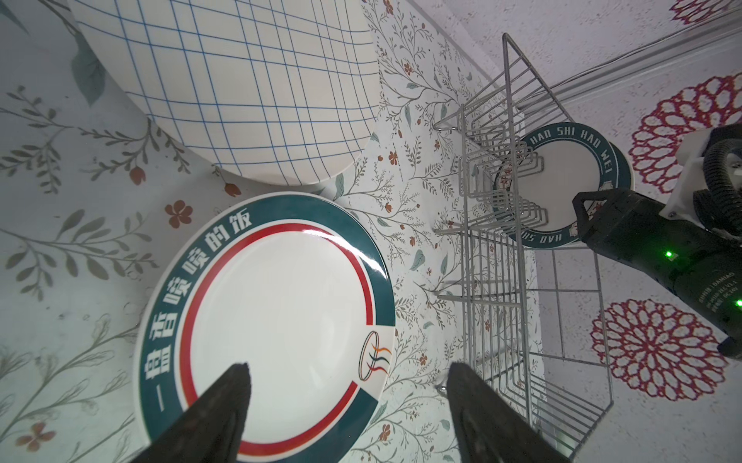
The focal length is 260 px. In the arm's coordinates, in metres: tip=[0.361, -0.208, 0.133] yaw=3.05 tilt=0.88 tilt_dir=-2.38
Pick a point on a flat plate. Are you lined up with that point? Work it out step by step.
Flat plate: at (281, 313)
Going straight down, the gripper lands at: (248, 323)
Gap right in the image: about 0.026 m
Gap up in the image: about 0.004 m
Image right, in the arm's axes = (cos(yaw), sin(yaw)) = (cos(3.05), sin(3.05)) = (-0.996, 0.091)
Image up, in the arm's axes = (-sin(yaw), cos(yaw)) = (-0.091, -0.996)
Move = gap right * image right + gap up * image up = 0.026 * (-0.996, 0.091) + 0.004 * (-0.091, -0.996) = (-0.026, -0.002) m
Target = tip + move = (0.361, -0.208) + (-0.026, -0.002) = (0.335, -0.210) m
Distance to move = sqrt((-0.026)^2 + (-0.002)^2) = 0.026 m
Lined up (within 0.02 m)? 0.026 >= 0.02, so no
